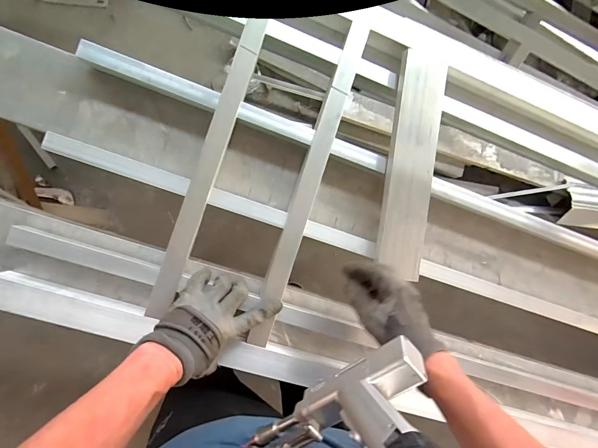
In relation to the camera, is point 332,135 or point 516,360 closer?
point 332,135

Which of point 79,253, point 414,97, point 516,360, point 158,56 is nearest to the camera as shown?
point 79,253

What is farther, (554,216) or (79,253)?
(554,216)

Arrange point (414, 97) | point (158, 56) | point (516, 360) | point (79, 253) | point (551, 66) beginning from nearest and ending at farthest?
point (79, 253)
point (414, 97)
point (516, 360)
point (551, 66)
point (158, 56)

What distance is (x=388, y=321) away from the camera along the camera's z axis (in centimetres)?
39.7

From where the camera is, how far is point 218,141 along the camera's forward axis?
495mm

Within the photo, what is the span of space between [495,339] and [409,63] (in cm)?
132.3

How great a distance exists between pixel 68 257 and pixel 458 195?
23.75 inches

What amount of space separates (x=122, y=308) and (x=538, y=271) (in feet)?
2.37

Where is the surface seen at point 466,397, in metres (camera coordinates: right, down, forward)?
(0.171, 0.178, 0.342)

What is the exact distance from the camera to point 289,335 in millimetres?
552

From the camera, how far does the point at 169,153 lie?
516 mm

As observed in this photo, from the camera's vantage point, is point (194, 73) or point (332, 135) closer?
point (332, 135)

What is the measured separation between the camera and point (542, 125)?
612mm

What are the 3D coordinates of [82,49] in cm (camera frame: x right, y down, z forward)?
(-29.6, -23.9, 46.0)

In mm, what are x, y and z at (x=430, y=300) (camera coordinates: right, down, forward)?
(581, 337, 1473)

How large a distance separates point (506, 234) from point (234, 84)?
21.39 inches

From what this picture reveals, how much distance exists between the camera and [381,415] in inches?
10.53

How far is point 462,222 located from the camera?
1.933 ft

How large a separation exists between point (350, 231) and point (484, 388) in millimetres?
385

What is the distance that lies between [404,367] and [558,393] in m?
0.56

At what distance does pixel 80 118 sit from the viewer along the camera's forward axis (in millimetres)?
497

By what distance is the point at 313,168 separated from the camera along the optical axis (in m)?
0.52
